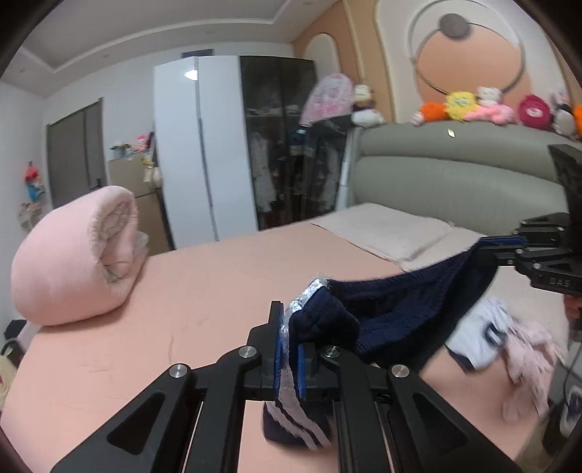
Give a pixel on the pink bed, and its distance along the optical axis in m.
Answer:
(182,290), 0.750 m

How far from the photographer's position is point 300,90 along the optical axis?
1.80 m

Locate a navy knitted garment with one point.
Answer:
(407,309)

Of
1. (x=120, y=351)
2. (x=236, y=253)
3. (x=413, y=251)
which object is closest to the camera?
(x=120, y=351)

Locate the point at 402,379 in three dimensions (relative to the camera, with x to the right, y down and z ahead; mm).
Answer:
(36, 41, 55)

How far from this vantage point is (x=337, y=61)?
4.717 ft

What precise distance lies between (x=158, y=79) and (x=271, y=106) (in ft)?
3.57

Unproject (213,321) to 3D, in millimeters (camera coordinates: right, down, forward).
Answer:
(-209, 204, 585)

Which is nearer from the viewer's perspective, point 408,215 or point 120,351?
point 120,351

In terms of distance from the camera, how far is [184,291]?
0.75m

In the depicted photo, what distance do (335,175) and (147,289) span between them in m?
2.08

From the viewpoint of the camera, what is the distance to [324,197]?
2292 millimetres

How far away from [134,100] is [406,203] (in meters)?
2.49

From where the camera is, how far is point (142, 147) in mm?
1541

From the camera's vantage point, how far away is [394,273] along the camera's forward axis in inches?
28.41

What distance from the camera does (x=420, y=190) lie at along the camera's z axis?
1006 mm

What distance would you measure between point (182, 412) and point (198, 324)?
0.60 meters

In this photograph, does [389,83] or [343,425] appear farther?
[389,83]

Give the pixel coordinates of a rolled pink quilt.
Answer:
(72,254)

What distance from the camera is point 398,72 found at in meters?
1.01
